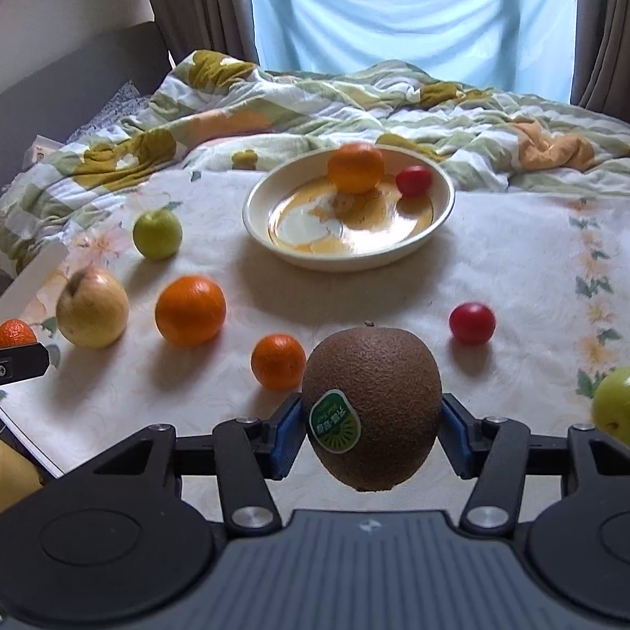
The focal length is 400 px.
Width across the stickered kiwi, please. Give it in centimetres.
4.1
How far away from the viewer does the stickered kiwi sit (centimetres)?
11.1
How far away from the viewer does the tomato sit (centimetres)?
38.5
